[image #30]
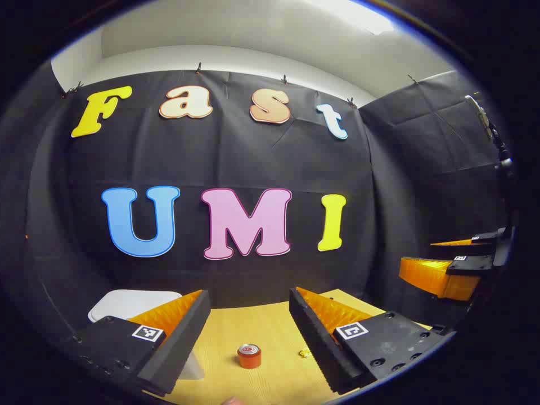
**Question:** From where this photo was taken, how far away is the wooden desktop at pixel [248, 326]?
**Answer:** 58.6 centimetres.

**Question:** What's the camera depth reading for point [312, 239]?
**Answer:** 79.5 centimetres.

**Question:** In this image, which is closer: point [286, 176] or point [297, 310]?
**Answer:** Point [297, 310].

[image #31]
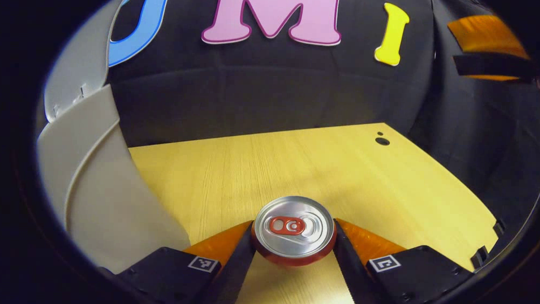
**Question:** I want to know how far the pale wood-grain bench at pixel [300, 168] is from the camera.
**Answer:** 45.3 centimetres.

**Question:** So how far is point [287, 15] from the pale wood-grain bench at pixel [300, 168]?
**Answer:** 46.1 centimetres.

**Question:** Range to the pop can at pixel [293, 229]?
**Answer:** 11.3 centimetres.

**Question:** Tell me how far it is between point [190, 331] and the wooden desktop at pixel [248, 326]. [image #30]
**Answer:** 70.6 centimetres.

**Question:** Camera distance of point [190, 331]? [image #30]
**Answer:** 8.1 centimetres.

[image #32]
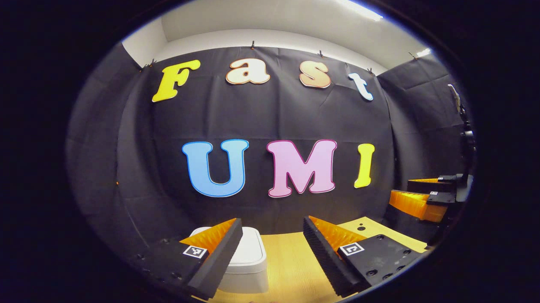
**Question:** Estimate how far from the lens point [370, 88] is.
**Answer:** 70.1 centimetres.

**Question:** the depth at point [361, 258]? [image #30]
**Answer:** 88.1 centimetres.

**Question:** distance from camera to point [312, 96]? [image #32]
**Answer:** 67.9 centimetres.

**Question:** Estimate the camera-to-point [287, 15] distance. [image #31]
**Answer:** 29.6 centimetres.

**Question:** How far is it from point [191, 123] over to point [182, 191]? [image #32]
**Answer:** 43.0 centimetres.

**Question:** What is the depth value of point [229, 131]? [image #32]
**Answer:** 65.2 centimetres.

